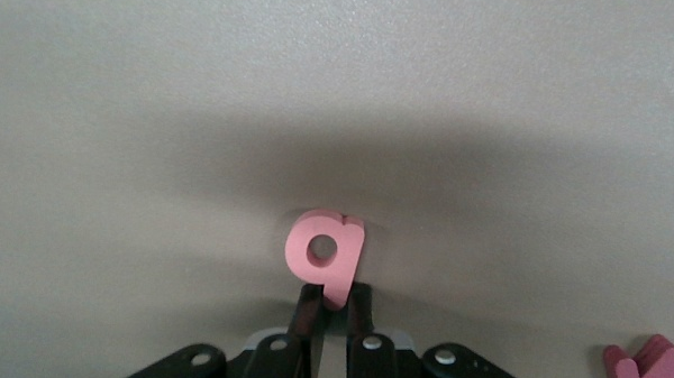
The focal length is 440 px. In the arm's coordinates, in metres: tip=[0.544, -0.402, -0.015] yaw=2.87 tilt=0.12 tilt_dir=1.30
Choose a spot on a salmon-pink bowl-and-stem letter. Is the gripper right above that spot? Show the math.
Salmon-pink bowl-and-stem letter: pixel (324, 254)
Spot straight below the gripper: (335, 309)
Gap right in the picture ≈ -0.002 m
Gap up in the picture ≈ 0.025 m
Picture right, in the arm's axes = (cos(yaw), sin(yaw)) = (cos(2.87), sin(2.87)) = (-0.963, 0.268)
Picture up, in the arm's axes = (-sin(yaw), cos(yaw)) = (-0.268, -0.963)
Move = gap right × picture right + gap up × picture up = -0.002 × (-0.963, 0.268) + 0.025 × (-0.268, -0.963) = (-0.005, -0.025) m
New position = tip + move = (0.544, -0.402) + (-0.005, -0.025) = (0.539, -0.427) m
Distance to move = √((-0.005)² + (-0.025)²) = 0.025 m
Lined up (within 0.02 m)? 0.025 ≥ 0.02, so no
